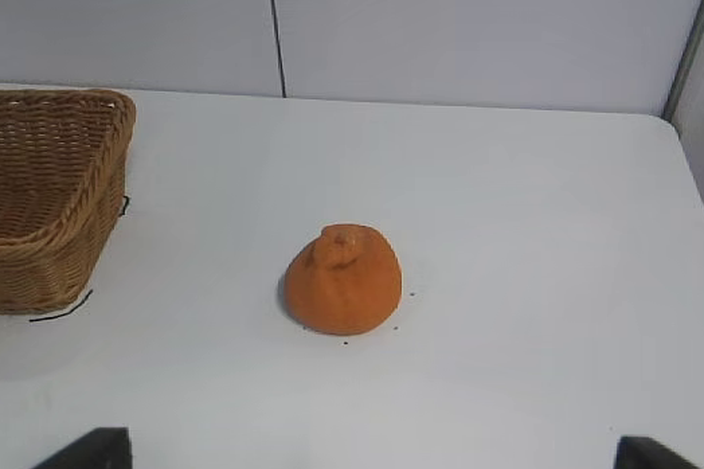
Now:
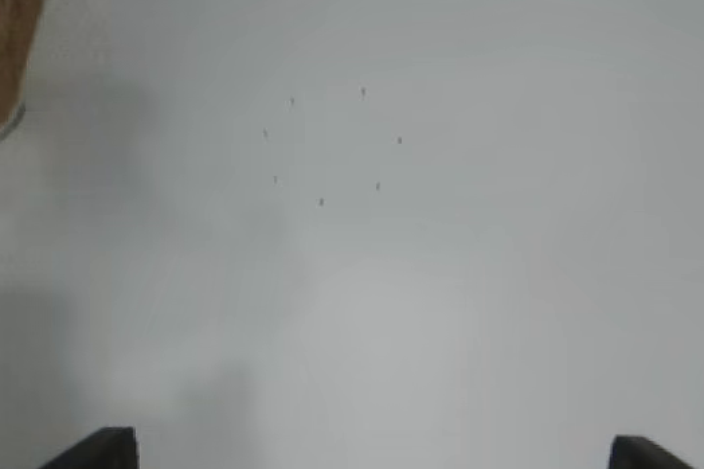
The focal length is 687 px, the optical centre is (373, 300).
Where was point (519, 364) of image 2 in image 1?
out of view
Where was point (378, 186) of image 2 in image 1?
[397, 329]
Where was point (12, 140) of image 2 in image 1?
[79, 314]
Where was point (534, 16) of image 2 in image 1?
[519, 204]
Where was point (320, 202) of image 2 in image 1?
[346, 345]
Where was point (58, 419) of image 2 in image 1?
out of view
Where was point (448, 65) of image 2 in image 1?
[451, 240]
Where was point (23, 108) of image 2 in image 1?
[91, 291]
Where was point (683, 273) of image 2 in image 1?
[693, 386]
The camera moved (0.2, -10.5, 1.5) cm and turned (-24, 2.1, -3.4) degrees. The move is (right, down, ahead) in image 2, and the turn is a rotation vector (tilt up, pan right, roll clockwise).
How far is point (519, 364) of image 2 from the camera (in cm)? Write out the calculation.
In image 1: out of view, so can't triangulate
Depth by eye ≈ 39.9 cm
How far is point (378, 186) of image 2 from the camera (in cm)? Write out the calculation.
In image 1: (397, 329)
Lens distortion: small
Corrected for the turn = (397, 329) rotated by (24, -2.1, 3.4) degrees = (379, 29)
Disparity in y = 29 − 186 = -157 px
Pixels from centre = 29 − 300 = -271 px
Depth = (focal length × move down − pixels from centre × move ahead) / disparity = (687 × (-10.5) − (-271) × 1.5) / (-157) = (-7213.5 − (-406.5)) / (-157) = -6807 / (-157) = 43.4 cm
